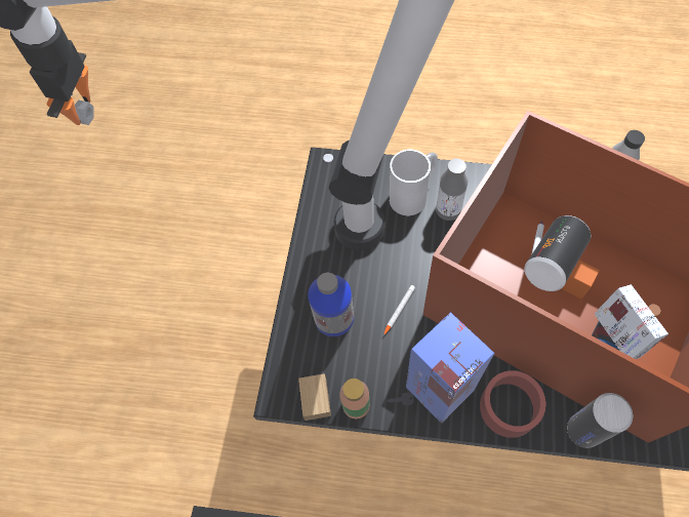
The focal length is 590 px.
What's the depth of point (451, 92) in this frame? 79.9 inches
What's the depth of the nut at pixel (84, 112) in this frame? 37.2 inches
What's the depth of point (659, 478) in this frame? 56.2 inches
What's the depth of point (609, 385) in this frame? 31.3 inches
